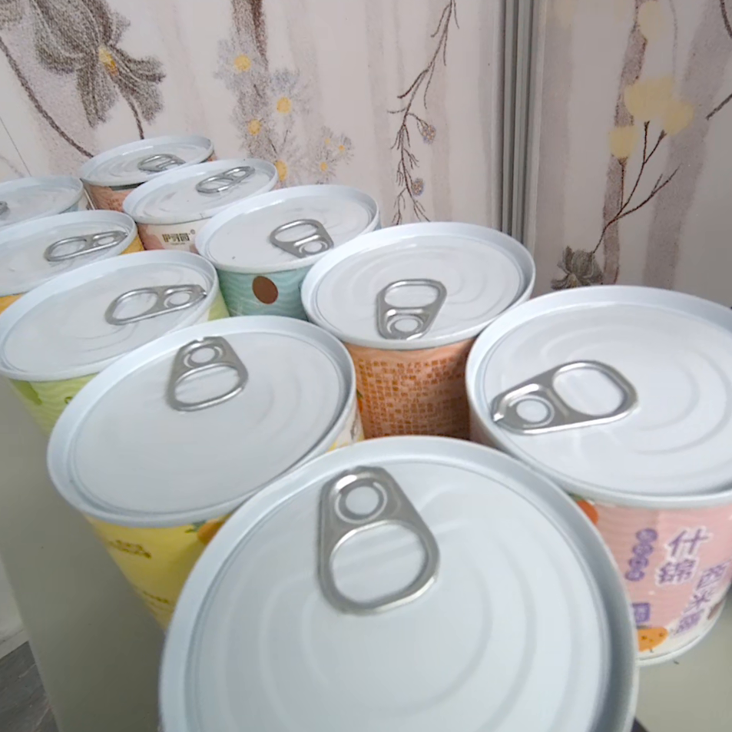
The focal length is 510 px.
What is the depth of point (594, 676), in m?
0.076
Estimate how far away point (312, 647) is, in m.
0.081
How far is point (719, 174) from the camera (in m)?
0.601
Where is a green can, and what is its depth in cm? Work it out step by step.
Position in the image: (394, 679)
Edges: (161, 668), (636, 668)
Size in the image = 636 - 161 = 475 px
Real size ≈ 7.2 cm
Distance = focal length × real size / size in the image = 510 × 7.2 / 475 = 7.7 cm
